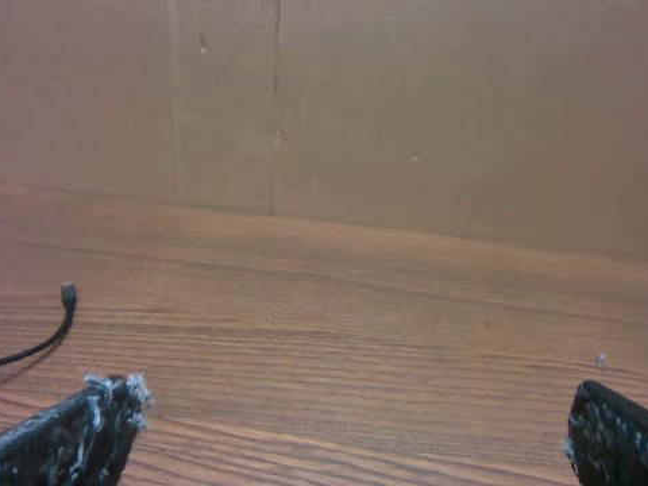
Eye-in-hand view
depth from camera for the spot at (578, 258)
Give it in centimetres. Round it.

I'd estimate 57 cm.

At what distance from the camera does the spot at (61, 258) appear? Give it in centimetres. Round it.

Roughly 51 cm.

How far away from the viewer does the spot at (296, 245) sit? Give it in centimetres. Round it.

57 cm, roughly.

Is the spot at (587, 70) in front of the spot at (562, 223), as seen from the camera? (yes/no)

yes

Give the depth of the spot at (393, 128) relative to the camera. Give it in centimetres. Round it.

57 cm or so.

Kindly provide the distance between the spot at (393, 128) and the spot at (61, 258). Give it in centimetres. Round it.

My estimate is 42 cm.

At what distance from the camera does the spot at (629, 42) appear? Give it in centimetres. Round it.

I'd estimate 49 cm.

